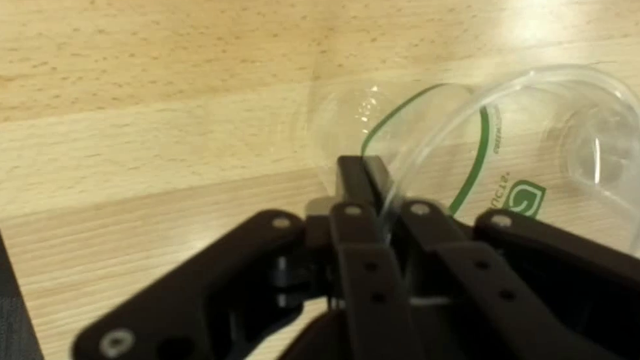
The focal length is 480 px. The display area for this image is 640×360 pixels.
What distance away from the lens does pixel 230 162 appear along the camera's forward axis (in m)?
0.226

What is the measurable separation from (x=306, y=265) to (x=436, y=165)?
0.450ft

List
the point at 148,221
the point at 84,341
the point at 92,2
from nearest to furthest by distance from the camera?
1. the point at 84,341
2. the point at 92,2
3. the point at 148,221

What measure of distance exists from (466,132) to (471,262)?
0.151 meters

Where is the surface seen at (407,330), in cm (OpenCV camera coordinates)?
(1.4, 2.4, 7.8)

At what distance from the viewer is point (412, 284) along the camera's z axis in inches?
4.76

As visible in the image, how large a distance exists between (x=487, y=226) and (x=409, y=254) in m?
0.020

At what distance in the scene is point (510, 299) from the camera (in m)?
0.089

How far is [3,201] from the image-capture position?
20.8 centimetres

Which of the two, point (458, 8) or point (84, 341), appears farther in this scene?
point (458, 8)

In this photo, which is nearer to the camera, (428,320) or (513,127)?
(428,320)

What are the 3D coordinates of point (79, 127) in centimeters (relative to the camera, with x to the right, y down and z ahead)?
(-10.8, -2.4, 20.7)

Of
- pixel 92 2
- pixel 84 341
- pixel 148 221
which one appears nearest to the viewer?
pixel 84 341

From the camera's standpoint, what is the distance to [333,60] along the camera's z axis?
8.75 inches

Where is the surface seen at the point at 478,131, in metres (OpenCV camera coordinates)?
(0.078, -0.024, 0.241)

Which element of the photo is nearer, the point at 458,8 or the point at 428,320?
the point at 428,320

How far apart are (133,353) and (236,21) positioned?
0.536 feet

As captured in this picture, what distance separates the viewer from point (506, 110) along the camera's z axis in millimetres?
242

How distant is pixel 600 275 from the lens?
4.13 inches

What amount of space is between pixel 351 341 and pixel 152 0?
7.00 inches

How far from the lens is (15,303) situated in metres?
0.973

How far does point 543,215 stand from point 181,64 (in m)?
0.201

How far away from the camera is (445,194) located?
0.811 ft
